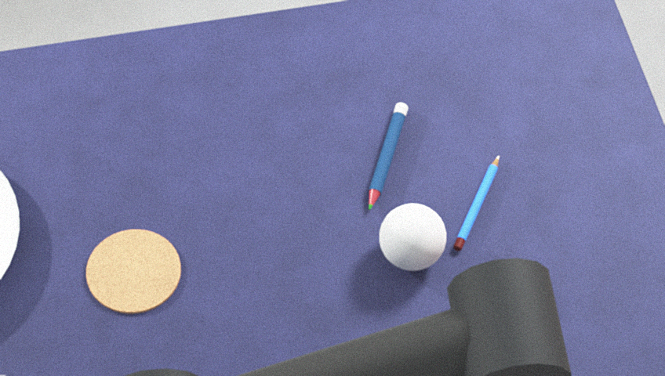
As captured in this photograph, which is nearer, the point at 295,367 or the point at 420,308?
the point at 295,367

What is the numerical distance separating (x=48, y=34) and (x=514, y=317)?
6.128 ft

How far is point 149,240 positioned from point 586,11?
1.860 ft

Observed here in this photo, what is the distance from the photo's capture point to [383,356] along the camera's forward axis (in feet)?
3.598

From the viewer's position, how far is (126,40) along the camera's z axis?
159.2 cm

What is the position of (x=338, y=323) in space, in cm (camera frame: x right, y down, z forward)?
(0.6, 13.4, 141.4)

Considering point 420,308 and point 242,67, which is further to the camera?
point 242,67

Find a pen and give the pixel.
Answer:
(476,206)

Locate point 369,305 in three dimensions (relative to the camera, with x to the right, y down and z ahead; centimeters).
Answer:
(3.7, 11.7, 142.6)

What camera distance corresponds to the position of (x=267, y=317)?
1415mm

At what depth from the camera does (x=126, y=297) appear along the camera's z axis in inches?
55.84

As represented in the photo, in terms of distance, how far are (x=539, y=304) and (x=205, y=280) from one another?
448 millimetres

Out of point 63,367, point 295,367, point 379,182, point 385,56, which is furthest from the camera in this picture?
point 385,56

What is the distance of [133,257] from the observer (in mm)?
1442

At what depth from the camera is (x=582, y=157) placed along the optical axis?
1.526 metres

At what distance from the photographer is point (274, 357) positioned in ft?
4.570

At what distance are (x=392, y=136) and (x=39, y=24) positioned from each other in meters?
1.437

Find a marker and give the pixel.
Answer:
[387,153]

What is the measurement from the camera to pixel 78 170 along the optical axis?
4.921 ft
